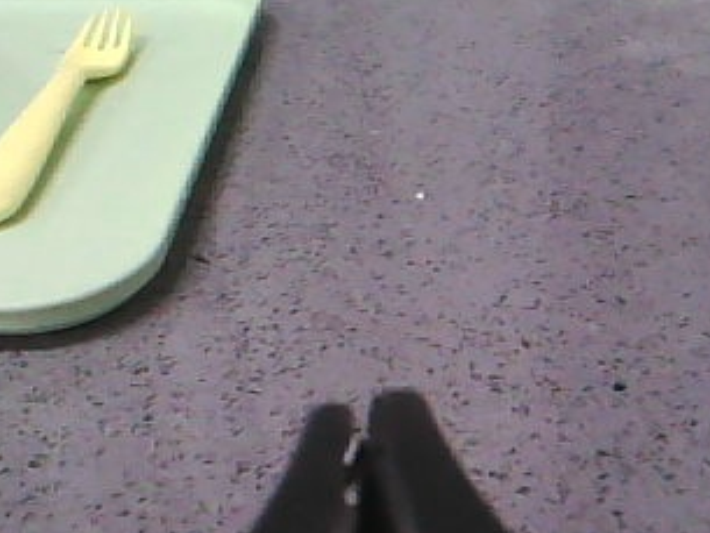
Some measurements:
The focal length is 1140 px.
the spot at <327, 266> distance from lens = 13.0in
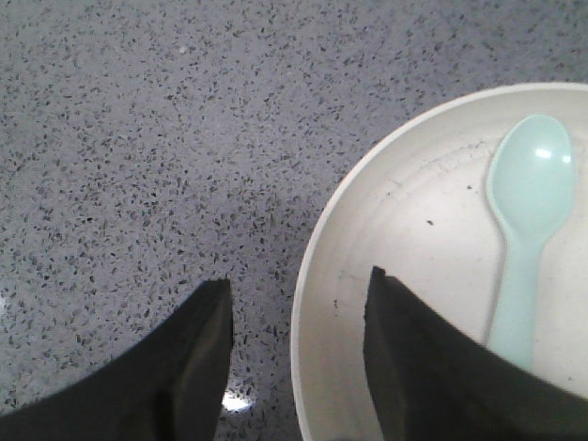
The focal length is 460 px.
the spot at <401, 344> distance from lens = 3.6in
